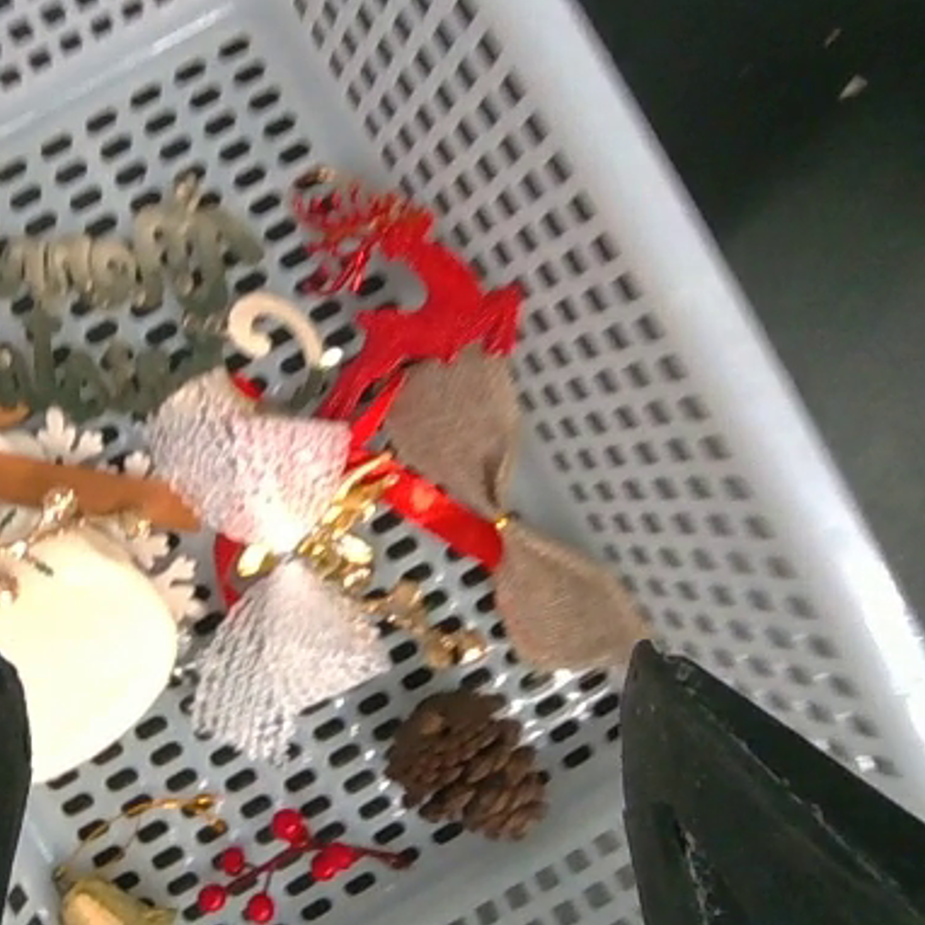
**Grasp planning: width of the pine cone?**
1.8 in

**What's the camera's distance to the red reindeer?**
11.5 in

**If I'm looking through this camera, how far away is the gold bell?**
10.9 in

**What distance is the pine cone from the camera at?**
10.4 in

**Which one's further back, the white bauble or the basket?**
the white bauble

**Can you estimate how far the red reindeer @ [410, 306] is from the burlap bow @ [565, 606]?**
4.0 in

